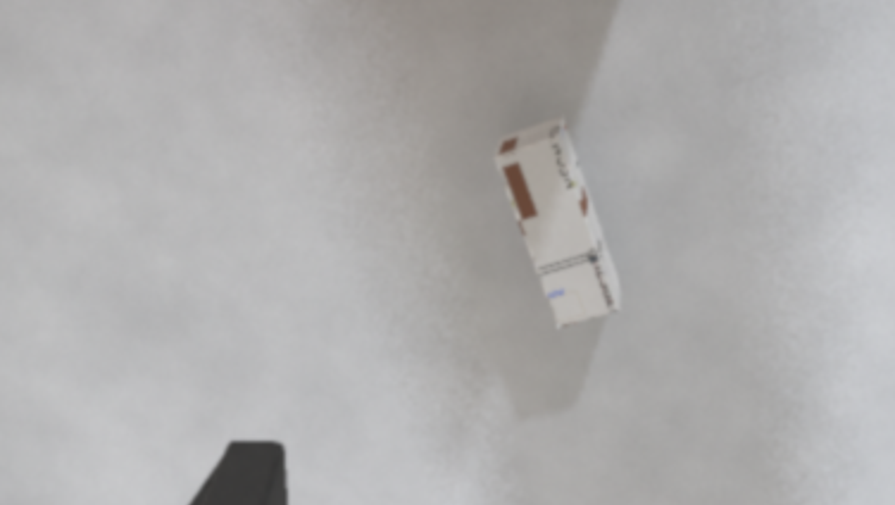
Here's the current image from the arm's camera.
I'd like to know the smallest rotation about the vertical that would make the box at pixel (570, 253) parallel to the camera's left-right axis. roughly 68°
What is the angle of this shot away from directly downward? roughly 24°
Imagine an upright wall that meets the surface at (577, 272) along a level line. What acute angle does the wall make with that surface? roughly 90°
